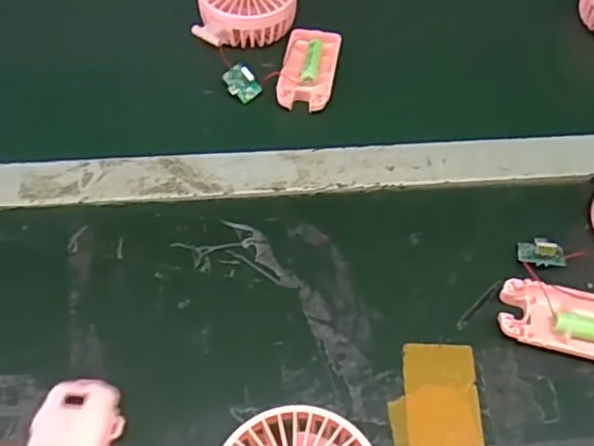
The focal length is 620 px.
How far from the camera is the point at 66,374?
0.380 m

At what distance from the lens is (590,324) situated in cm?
39.9

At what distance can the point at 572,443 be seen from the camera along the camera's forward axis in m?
0.365

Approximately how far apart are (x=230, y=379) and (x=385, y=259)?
0.137 meters

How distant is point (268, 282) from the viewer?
0.423 m

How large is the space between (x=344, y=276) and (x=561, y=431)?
6.44 inches

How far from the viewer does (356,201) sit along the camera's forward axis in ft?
1.537

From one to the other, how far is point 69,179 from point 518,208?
1.100 ft

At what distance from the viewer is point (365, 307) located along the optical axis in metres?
0.415

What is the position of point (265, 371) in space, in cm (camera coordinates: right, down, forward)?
(-2.0, 9.3, 38.7)

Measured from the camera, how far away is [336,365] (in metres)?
0.390

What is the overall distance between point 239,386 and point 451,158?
23.6 centimetres

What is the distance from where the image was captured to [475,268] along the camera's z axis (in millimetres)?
436

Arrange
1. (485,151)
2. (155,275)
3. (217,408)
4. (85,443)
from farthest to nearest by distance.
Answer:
1. (485,151)
2. (155,275)
3. (217,408)
4. (85,443)

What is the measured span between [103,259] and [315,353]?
6.31 inches

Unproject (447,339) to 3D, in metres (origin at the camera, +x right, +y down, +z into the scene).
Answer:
(0.099, 0.076, 0.406)

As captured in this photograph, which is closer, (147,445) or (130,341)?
(147,445)

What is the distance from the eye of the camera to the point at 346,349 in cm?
39.6

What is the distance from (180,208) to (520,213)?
253 mm

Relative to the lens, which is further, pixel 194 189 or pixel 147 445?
pixel 194 189

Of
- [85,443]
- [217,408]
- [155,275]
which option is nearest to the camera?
[85,443]

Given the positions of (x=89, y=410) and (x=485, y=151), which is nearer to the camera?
(x=89, y=410)

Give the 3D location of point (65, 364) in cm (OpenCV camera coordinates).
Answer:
(-14.4, 8.8, 38.3)
